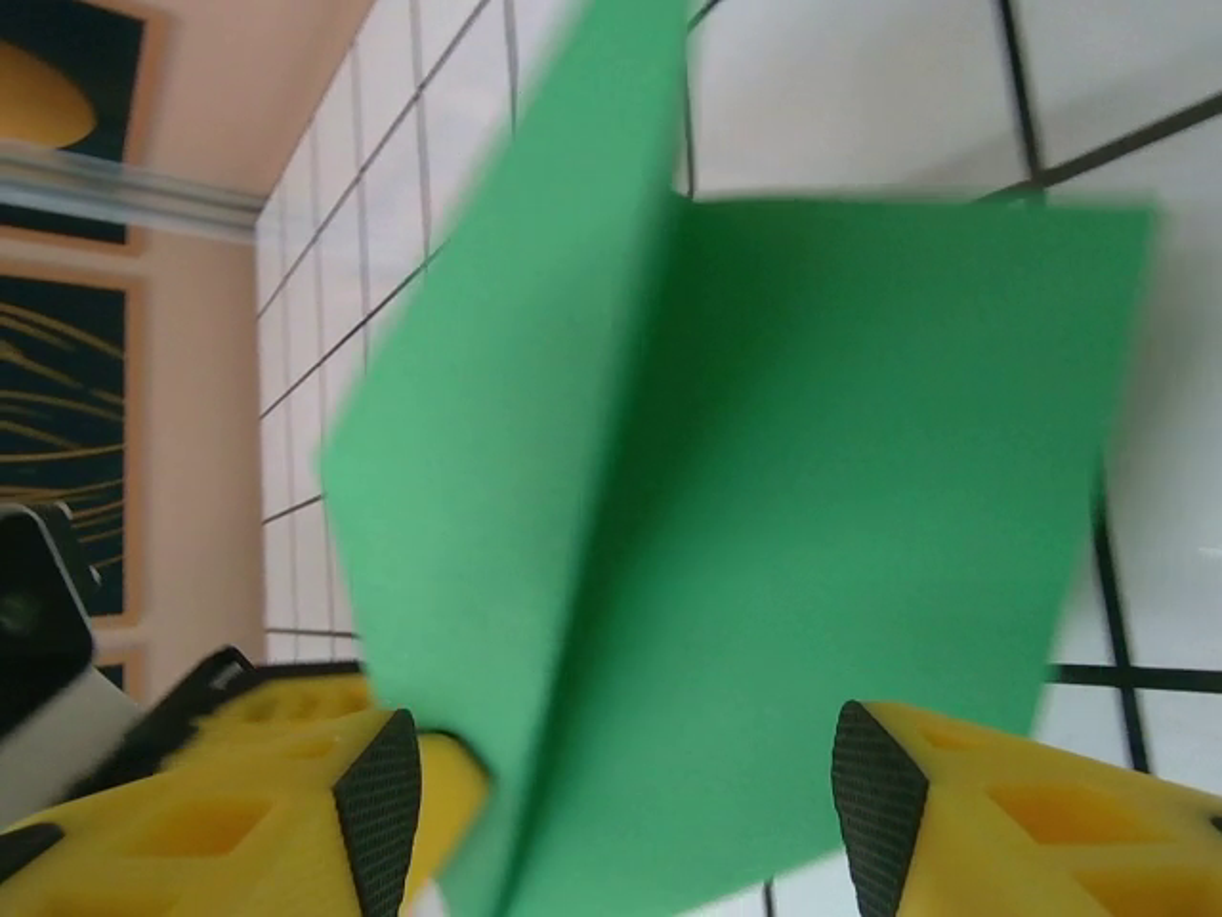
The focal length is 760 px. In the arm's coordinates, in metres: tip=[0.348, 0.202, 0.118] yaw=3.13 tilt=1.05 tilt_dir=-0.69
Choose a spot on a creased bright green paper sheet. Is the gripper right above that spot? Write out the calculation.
Creased bright green paper sheet: at (690, 476)
Going straight down, the gripper lands at: (981, 670)
Error right in the picture: about -0.025 m
Error up in the picture: about 0.037 m
Picture right, in the arm's axes = (cos(yaw), sin(yaw)) = (cos(3.13), sin(3.13)) = (-1.000, 0.012)
Picture up, in the arm's axes = (-sin(yaw), cos(yaw)) = (-0.012, -1.000)
Move = error right * picture right + error up * picture up = -0.025 * (-1.000, 0.012) + 0.037 * (-0.012, -1.000) = (0.025, -0.037) m
Goal = tip + move = (0.348, 0.202) + (0.025, -0.037) = (0.373, 0.165) m
Distance to move = sqrt(0.025^2 + (-0.037)^2) = 0.045 m
Lined up (within 0.02 m)? 0.045 >= 0.02, so no
